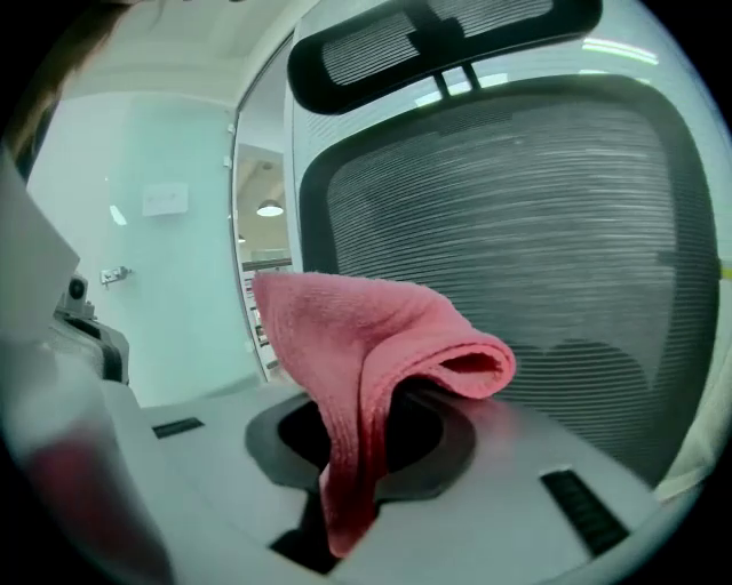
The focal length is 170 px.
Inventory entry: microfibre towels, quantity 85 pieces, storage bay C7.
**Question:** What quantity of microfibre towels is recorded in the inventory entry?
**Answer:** The recorded quantity of microfibre towels is 85 pieces.

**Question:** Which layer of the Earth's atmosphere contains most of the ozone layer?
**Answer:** Most of the ozone layer is contained in the stratosphere.

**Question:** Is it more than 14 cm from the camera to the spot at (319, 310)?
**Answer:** no

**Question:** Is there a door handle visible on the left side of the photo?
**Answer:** Yes, a metallic door handle is visible on the left side.

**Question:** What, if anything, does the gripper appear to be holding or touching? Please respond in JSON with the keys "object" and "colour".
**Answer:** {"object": "cloth", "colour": "pink"}

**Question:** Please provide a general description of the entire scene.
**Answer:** The fisheye view shows an indoor, office-like space with a frosted glass door on the left and a black mesh chair with a headrest on the right. In the foreground, a pink cloth is draped at a dark-rimmed opening in a pale grey surface. A hanging lamp is visible through a gap beside the door.

